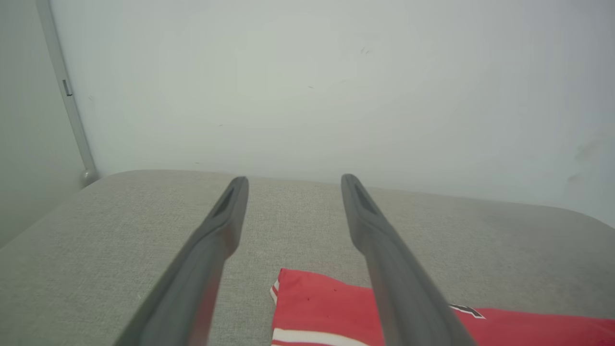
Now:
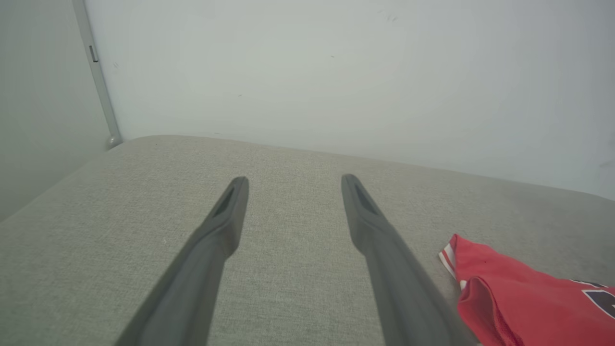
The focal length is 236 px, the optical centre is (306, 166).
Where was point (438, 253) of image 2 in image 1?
hidden
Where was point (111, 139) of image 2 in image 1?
[86, 173]
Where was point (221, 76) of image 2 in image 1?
[201, 107]
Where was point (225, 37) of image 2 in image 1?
[203, 70]
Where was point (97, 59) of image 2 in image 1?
[71, 93]
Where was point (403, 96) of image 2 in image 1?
[381, 123]
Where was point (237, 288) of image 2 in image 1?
out of view
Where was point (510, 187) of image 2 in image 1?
[486, 209]
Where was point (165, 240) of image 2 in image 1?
[140, 296]
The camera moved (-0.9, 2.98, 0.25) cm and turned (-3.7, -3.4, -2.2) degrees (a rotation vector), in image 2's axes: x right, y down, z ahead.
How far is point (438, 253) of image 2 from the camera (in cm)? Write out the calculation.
Match in image 1: hidden, so can't triangulate
Depth by eye ≈ 26.5 cm
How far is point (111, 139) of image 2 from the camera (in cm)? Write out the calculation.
Match in image 1: (86, 173)
Lens distortion: too large to triangulate
Depth by eye ≈ 63.2 cm
